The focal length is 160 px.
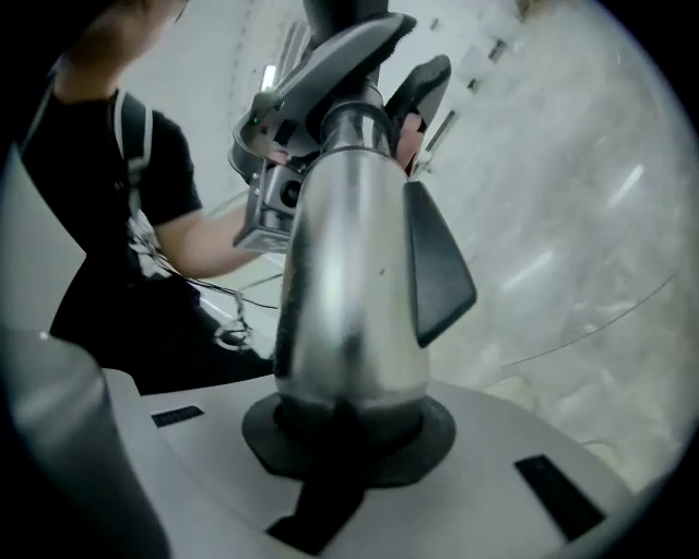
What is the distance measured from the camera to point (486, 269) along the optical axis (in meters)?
0.468

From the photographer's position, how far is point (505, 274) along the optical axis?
390mm

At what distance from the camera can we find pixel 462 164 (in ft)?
2.985

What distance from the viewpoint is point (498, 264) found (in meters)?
0.427

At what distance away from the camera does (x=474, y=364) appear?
36.2 cm

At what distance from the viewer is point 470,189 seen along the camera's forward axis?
72.8cm

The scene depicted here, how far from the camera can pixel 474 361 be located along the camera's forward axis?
36.5cm

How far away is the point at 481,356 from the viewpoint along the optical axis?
0.354 m

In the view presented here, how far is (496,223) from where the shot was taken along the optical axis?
492 mm
